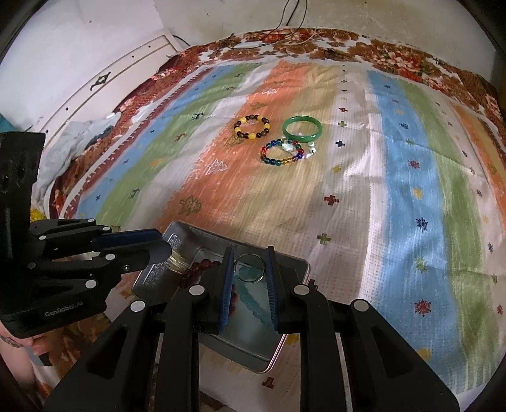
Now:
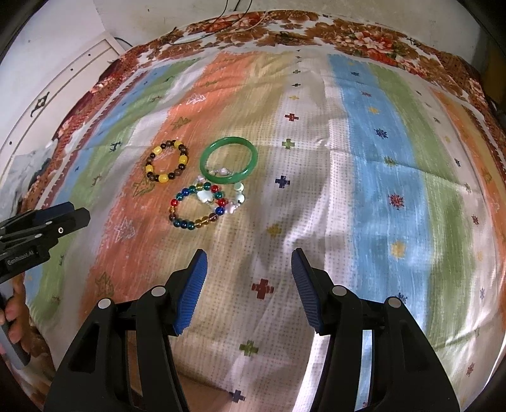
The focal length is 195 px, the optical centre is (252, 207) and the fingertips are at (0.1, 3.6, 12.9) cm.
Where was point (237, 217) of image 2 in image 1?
[311, 161]
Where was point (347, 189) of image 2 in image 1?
[381, 153]
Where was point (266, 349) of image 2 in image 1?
[336, 238]
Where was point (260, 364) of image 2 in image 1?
[332, 250]
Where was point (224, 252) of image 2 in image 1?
[303, 179]
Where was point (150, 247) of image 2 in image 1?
[243, 175]
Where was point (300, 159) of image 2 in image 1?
[350, 133]
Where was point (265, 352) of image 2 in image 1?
[336, 240]
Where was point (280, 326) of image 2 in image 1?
[345, 223]
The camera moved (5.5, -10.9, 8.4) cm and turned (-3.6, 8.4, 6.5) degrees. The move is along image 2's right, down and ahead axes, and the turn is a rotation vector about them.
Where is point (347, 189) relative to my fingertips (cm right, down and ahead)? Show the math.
Same point in image 1: (381, 153)
Lens distortion: too large to triangulate
Depth by eye ≈ 19.9 cm
Right of the camera ≈ 10.6 cm
Down from the camera ≈ -2.1 cm
From the fingertips = (right, down, depth) - fingertips = (10.6, -2.1, 19.9) - (0.1, 3.6, 12.9) = (10.5, -5.7, 7.0) cm
Would closing now pinch that exact spot? no
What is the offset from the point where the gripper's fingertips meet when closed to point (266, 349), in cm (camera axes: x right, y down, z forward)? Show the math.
Same point in image 1: (336, 238)
Lens distortion: too large to triangulate
Depth by eye ≈ 13.6 cm
Right of the camera ≈ 1.2 cm
Down from the camera ≈ 12.3 cm
From the fingertips = (right, down, depth) - fingertips = (1.2, 12.3, 13.6) - (0.1, 3.6, 12.9) = (1.1, 8.7, 0.7) cm
Would closing now pinch that exact spot? no
